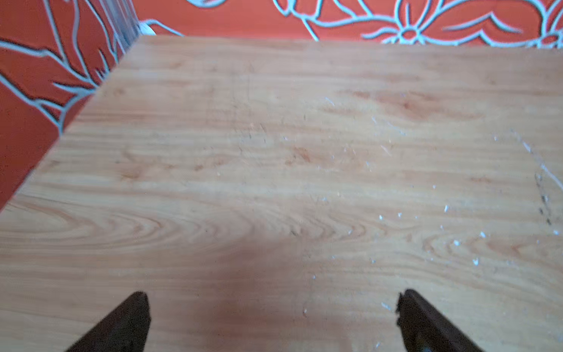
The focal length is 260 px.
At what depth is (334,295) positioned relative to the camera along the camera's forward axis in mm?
207

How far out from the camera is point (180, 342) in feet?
0.616

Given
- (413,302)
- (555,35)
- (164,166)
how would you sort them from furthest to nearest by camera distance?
(555,35)
(164,166)
(413,302)

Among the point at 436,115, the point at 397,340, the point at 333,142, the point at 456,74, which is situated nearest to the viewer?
the point at 397,340

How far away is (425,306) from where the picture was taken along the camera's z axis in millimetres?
88

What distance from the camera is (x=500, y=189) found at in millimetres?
265

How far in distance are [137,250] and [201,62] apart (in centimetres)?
28.0

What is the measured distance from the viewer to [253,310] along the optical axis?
0.657ft

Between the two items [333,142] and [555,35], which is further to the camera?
[555,35]

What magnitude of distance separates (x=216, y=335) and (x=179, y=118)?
0.758 feet

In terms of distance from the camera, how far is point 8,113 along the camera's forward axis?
28.1 centimetres

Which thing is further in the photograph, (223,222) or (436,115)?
(436,115)

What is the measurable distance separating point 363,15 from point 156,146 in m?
0.386

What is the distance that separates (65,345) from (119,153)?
170 millimetres

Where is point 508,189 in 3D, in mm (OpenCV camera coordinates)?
(226, 11, 265)

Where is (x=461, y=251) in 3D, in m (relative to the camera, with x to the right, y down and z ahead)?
(0.153, 0.059, 0.229)

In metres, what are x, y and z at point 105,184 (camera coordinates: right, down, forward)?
(-0.182, 0.008, 0.259)

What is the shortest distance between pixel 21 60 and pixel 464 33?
2.145 ft

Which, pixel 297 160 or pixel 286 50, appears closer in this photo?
pixel 297 160

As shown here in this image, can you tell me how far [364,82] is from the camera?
0.362 metres

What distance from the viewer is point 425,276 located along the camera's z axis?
21.7cm

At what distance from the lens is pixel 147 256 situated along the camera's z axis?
0.723ft

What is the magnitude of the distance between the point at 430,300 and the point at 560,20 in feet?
1.681
